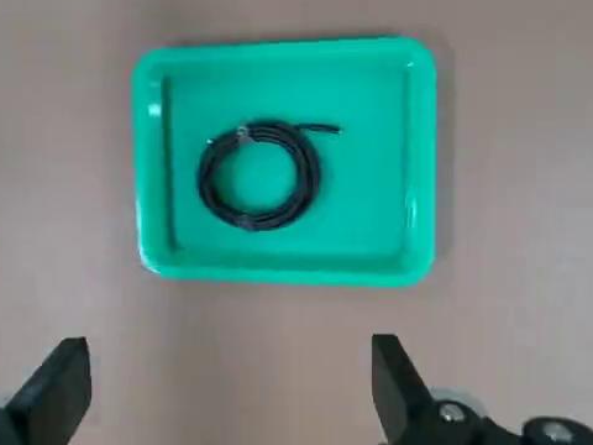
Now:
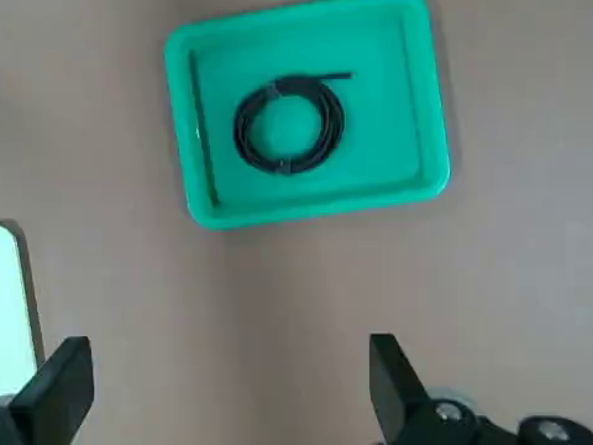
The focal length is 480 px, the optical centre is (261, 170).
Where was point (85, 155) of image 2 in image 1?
[45, 171]
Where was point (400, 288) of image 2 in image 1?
[359, 375]
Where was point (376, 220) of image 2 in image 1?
[342, 296]
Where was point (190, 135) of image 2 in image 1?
[151, 171]
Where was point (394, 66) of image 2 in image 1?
[390, 126]
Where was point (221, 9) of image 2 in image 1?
[204, 33]
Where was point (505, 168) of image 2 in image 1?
[502, 265]
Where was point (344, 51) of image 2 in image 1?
[334, 100]
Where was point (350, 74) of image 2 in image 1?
[337, 128]
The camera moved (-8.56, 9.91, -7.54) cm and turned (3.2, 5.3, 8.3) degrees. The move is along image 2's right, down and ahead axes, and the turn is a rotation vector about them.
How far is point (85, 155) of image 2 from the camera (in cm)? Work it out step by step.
In image 1: (45, 171)
Lens distortion: small
Corrected for the turn = (45, 171) rotated by (-3.2, -5.3, -8.3) degrees = (-7, 235)
Shift in x = -7 - 85 = -92 px
Pixels from centre = -7 - 261 = -268 px
Depth = (focal length * move right - pixels from centre * move ahead) / shift = (480 * (-8.56) - (-268) * (-7.54)) / (-92) = (-4108.8 - 2020.72) / (-92) = -6129.52 / (-92) = 66.6 cm
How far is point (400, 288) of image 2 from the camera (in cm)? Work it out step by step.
In image 1: (359, 375)
Lens distortion: small
Corrected for the turn = (359, 375) rotated by (-3.2, -5.3, -8.3) degrees = (346, 390)
Shift in y = 390 - 288 = 102 px
Pixels from centre = 390 - 170 = 220 px
Depth = (focal length * move down - pixels from centre * move ahead) / shift = (480 * 9.91 - 220 * (-7.54)) / 102 = (4756.8 - (-1658.8)) / 102 = 6415.6 / 102 = 62.9 cm
